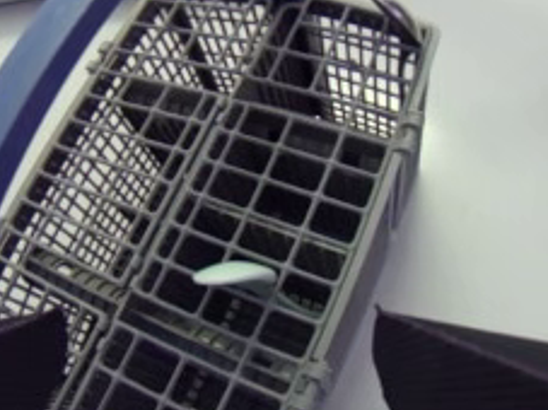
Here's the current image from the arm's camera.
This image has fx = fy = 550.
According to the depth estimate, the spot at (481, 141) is 33 centimetres from the camera.
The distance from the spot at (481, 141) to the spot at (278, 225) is 19 centimetres.
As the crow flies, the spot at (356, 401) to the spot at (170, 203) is 15 centimetres.
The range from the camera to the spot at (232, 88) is 23 centimetres.
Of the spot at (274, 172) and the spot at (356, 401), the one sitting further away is the spot at (356, 401).
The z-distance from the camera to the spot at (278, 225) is 20 centimetres.
